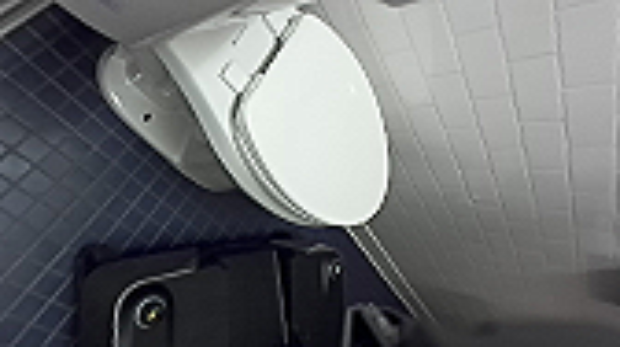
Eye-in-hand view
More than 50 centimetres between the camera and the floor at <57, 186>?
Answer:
yep
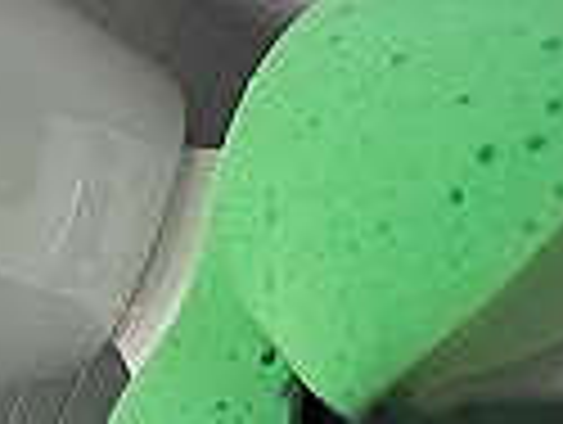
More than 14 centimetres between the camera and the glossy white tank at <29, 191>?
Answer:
yep
